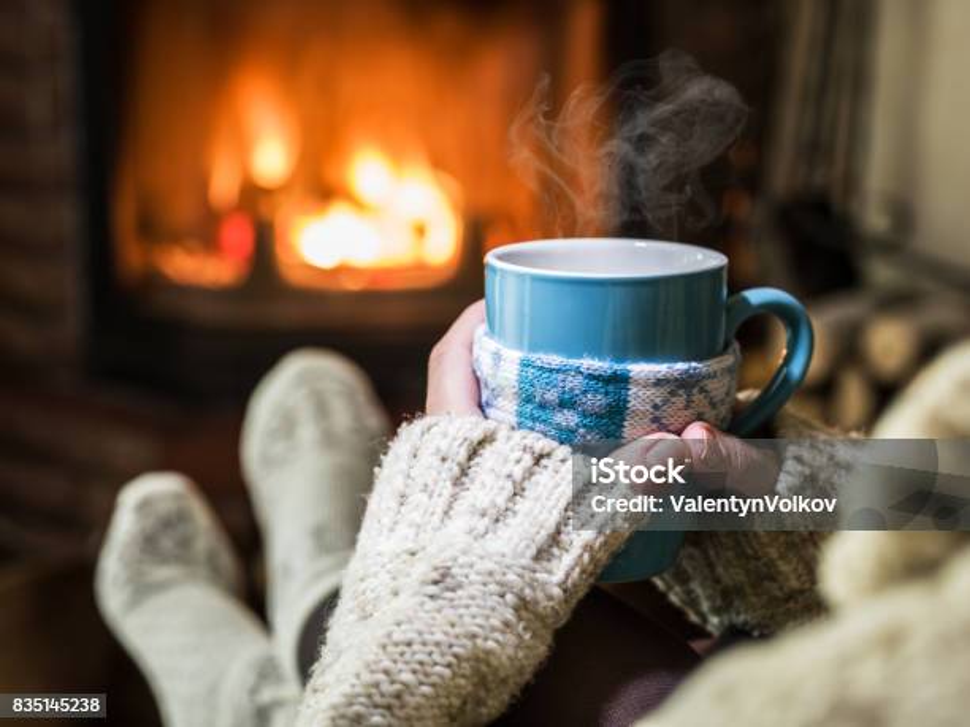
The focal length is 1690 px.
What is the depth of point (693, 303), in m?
0.64
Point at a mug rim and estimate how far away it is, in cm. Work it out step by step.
Location: (549, 273)
Opposite edges: (485, 257), (726, 260)
Apparent size = sqrt((726 - 485)^2 + (260 - 257)^2) = 241 px
Real size: about 9.4 cm
Distance = focal length * real size / apparent size = 1690 * 9.4 / 241 = 65.9 cm
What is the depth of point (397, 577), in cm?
60.9
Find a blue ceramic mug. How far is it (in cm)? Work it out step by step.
Location: (637, 327)
Opposite edges: (498, 247), (771, 415)
Apparent size = sqrt((771 - 498)^2 + (415 - 247)^2) = 321 px
Real size: about 12.1 cm
Distance = focal length * real size / apparent size = 1690 * 12.1 / 321 = 63.7 cm
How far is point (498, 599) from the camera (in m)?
0.60
